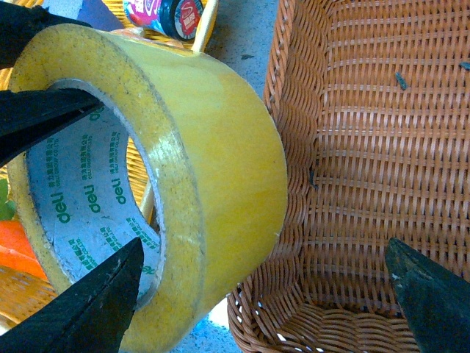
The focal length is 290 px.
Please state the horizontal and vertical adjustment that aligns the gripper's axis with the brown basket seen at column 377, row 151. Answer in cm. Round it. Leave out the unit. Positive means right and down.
(10, 2)
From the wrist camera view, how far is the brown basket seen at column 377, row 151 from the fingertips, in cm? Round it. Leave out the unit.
17
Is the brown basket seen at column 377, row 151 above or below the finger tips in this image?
above
